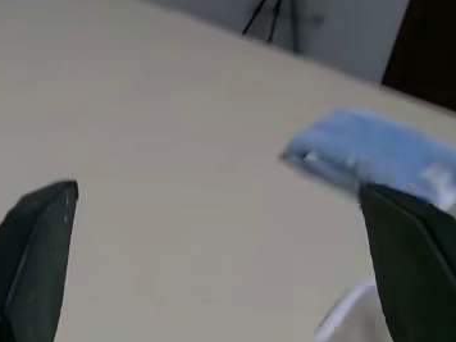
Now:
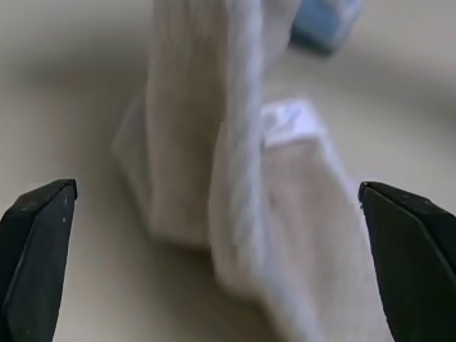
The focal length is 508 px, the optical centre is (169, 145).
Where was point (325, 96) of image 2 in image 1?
hidden
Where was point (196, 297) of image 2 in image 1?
out of view
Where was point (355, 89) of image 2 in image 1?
hidden
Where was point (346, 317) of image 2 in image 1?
out of view
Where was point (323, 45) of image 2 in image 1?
hidden
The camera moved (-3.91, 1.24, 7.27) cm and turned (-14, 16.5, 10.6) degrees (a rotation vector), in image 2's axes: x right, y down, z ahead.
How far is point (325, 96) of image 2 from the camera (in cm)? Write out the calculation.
In image 1: hidden, so can't triangulate
Depth ~ 39.3 cm
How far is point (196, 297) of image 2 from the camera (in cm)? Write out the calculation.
In image 1: out of view, so can't triangulate
Depth ~ 23.8 cm
